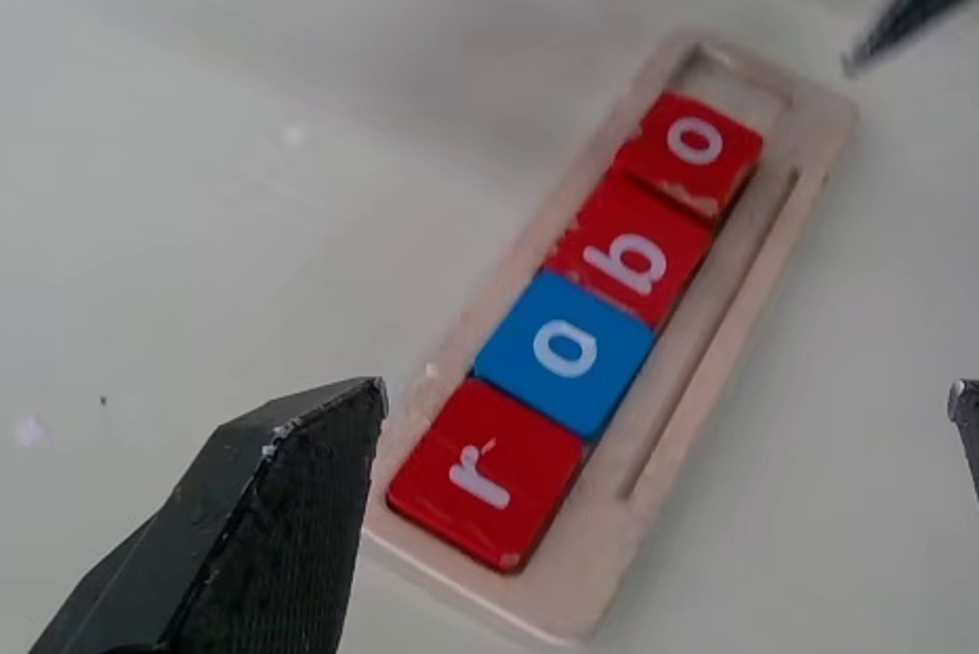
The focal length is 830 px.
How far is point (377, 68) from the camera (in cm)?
21.5
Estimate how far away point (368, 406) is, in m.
0.10
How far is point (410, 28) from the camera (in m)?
0.22
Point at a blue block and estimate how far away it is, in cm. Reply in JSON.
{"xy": [564, 354], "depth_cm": 18.2}
